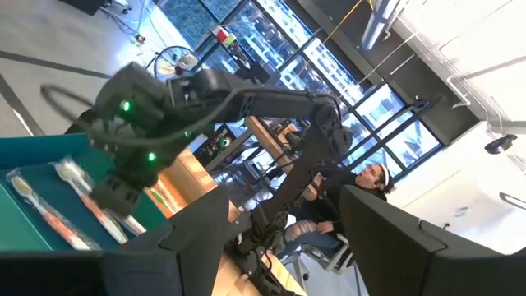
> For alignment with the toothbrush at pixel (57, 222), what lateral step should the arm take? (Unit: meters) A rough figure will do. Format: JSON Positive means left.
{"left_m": 0.31}
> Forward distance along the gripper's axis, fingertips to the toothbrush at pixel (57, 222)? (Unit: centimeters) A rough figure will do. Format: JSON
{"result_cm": 23}
